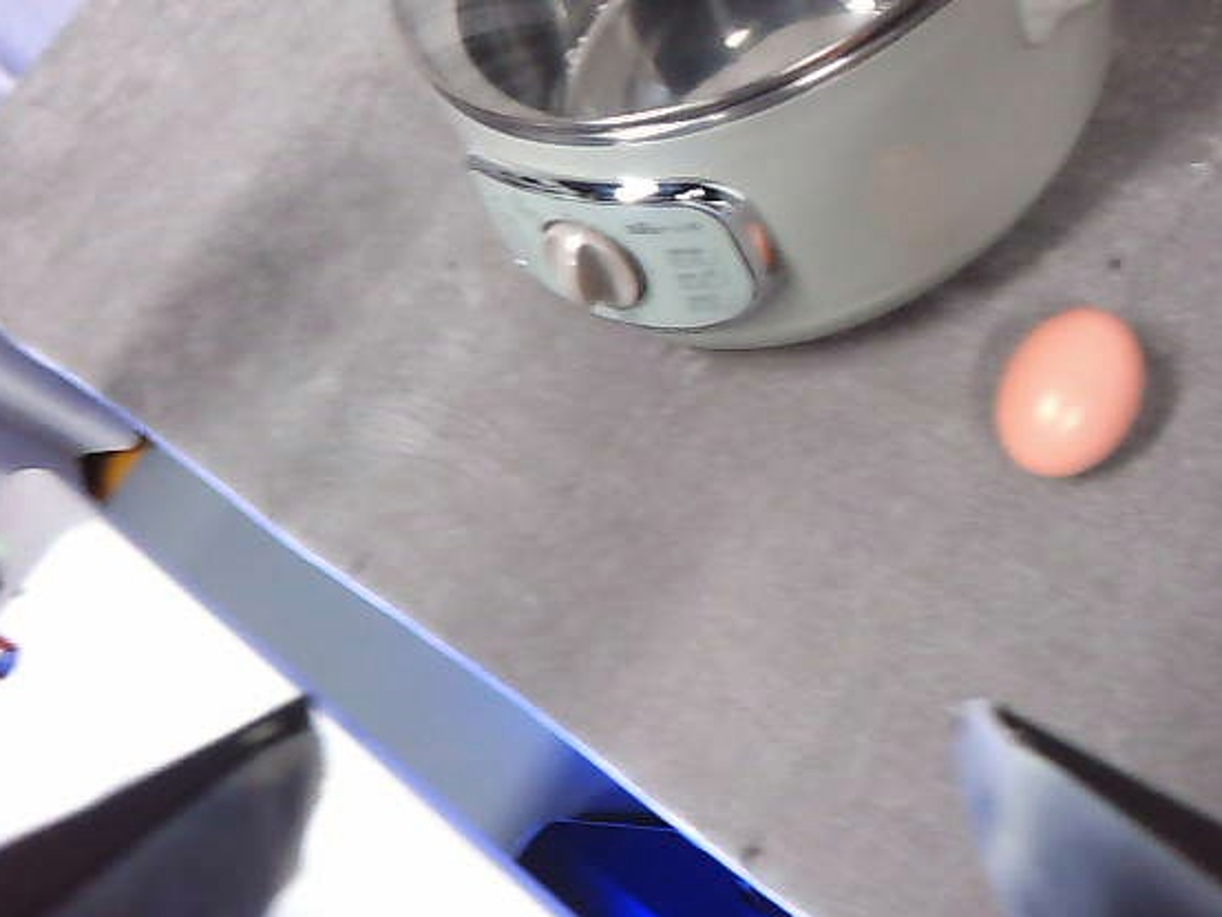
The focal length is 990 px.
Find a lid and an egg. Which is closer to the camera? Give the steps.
Lid: at (577, 71), depth ≈ 44.6 cm
Egg: at (1075, 376), depth ≈ 32.2 cm
Depths: 32.2 < 44.6
Answer: egg
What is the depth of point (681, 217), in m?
0.311
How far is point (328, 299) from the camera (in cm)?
52.3
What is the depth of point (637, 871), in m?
1.007
